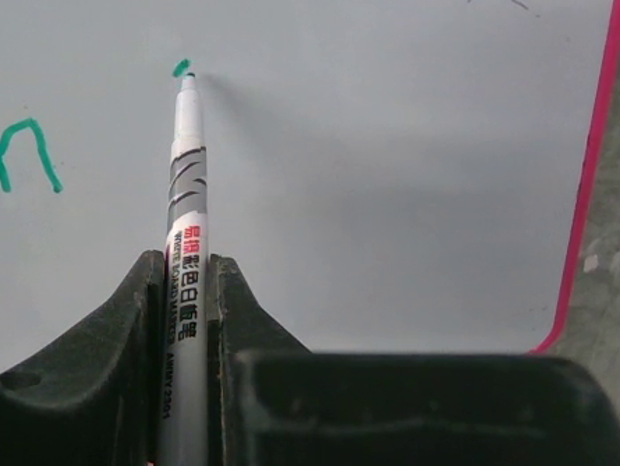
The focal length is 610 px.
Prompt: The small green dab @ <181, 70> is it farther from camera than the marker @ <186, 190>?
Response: Yes

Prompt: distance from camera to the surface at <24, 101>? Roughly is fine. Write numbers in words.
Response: Eighteen centimetres

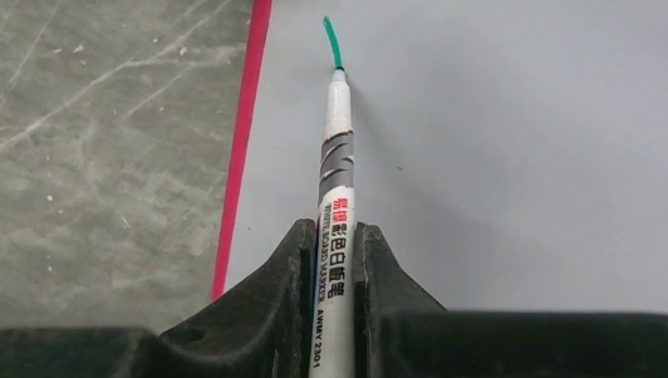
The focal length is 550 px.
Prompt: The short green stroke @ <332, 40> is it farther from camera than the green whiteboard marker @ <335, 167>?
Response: Yes

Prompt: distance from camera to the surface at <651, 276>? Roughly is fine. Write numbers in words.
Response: Thirty-one centimetres

